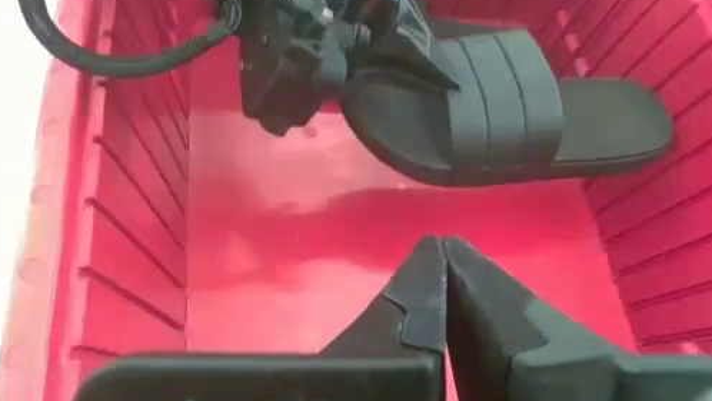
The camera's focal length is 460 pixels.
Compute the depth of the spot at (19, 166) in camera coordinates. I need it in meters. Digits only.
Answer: 0.403
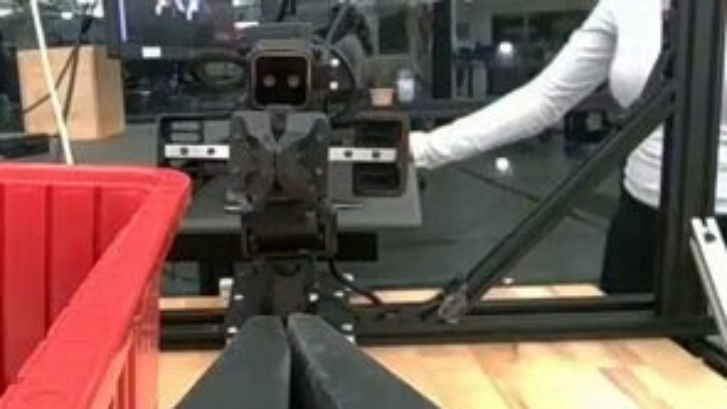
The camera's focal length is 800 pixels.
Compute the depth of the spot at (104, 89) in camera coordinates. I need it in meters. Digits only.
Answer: 1.340
